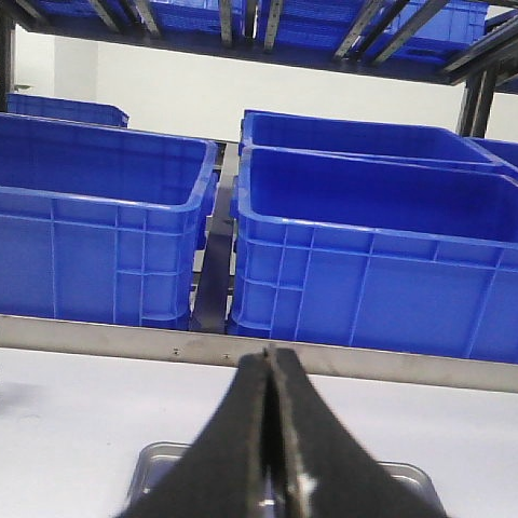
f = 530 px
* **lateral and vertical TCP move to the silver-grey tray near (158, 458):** 0.09m to the left, 0.24m down
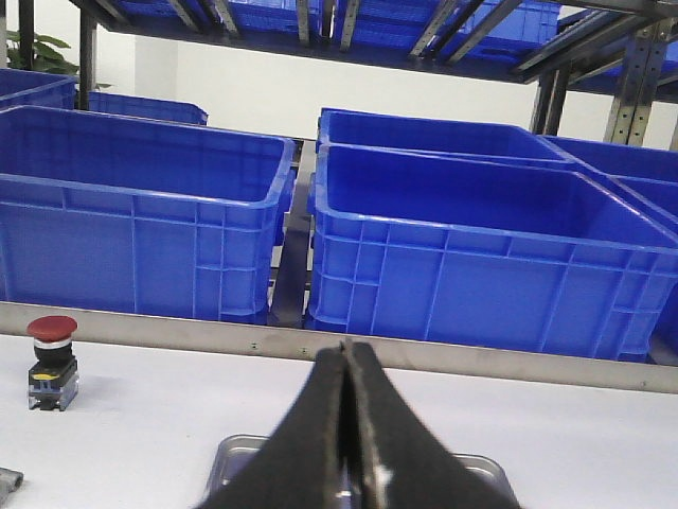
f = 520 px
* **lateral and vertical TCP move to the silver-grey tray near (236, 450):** 0.09m to the left, 0.24m down
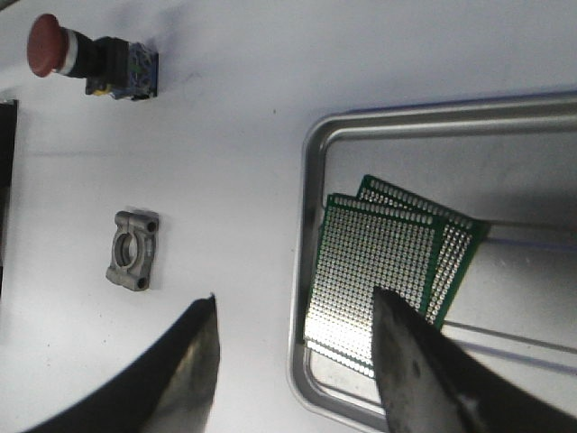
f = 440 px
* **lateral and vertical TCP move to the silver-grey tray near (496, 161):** 0.08m to the right, 0.02m up
